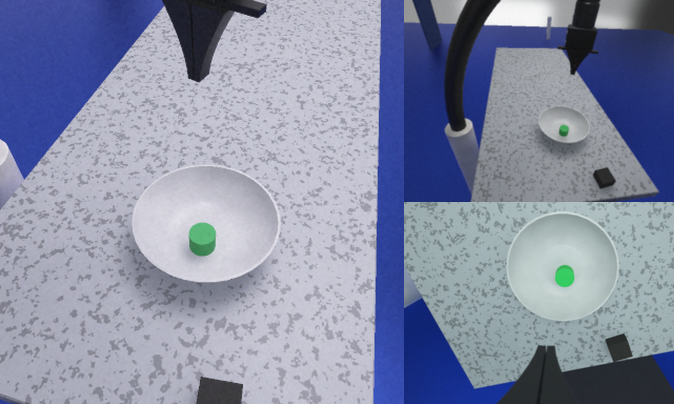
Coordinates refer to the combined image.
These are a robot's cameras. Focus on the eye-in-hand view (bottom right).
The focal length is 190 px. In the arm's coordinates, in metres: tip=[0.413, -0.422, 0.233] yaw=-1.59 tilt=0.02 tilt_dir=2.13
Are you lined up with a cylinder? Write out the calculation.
Cylinder: at (564, 275)
Spot straight below the gripper: (558, 272)
Offset right in the picture: about 0.010 m
Offset up in the picture: about -0.007 m
Picture right, in the arm's axes = (cos(yaw), sin(yaw)) = (cos(-1.59), sin(-1.59)) = (-0.019, -1.000)
Picture up, in the arm's axes = (-sin(yaw), cos(yaw)) = (1.000, -0.019)
Move = offset right * picture right + offset up * picture up = 0.010 * (-0.019, -1.000) + (-0.007) * (1.000, -0.019) = (-0.007, -0.010) m
Target = tip + move = (0.413, -0.422) + (-0.007, -0.010) = (0.406, -0.432) m
Distance to move = sqrt((-0.007)^2 + (-0.010)^2) = 0.012 m
Lined up (within 0.02 m)? 0.012 < 0.02, so yes
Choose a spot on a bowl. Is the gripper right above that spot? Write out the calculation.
Bowl: at (556, 250)
Spot straight below the gripper: (558, 272)
Offset right in the picture: about -0.006 m
Offset up in the picture: about 0.032 m
Picture right, in the arm's axes = (cos(yaw), sin(yaw)) = (cos(-1.59), sin(-1.59)) = (-0.019, -1.000)
Picture up, in the arm's axes = (-sin(yaw), cos(yaw)) = (1.000, -0.019)
Move = offset right * picture right + offset up * picture up = -0.006 * (-0.019, -1.000) + 0.032 * (1.000, -0.019) = (0.032, 0.005) m
Target = tip + move = (0.413, -0.422) + (0.032, 0.005) = (0.445, -0.417) m
Distance to move = sqrt(0.032^2 + 0.005^2) = 0.032 m
Lined up (within 0.02 m)? 0.032 >= 0.02, so no
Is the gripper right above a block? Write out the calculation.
Block: at (619, 348)
Spot straight below the gripper: (558, 272)
Offset right in the picture: about 0.125 m
Offset up in the picture: about -0.157 m
Picture right, in the arm's axes = (cos(yaw), sin(yaw)) = (cos(-1.59), sin(-1.59)) = (-0.019, -1.000)
Picture up, in the arm's axes = (-sin(yaw), cos(yaw)) = (1.000, -0.019)
Move = offset right * picture right + offset up * picture up = 0.125 * (-0.019, -1.000) + (-0.157) * (1.000, -0.019) = (-0.159, -0.122) m
Target = tip + move = (0.413, -0.422) + (-0.159, -0.122) = (0.254, -0.544) m
Distance to move = sqrt((-0.159)^2 + (-0.122)^2) = 0.200 m
Lined up (within 0.02 m)? 0.200 >= 0.02, so no
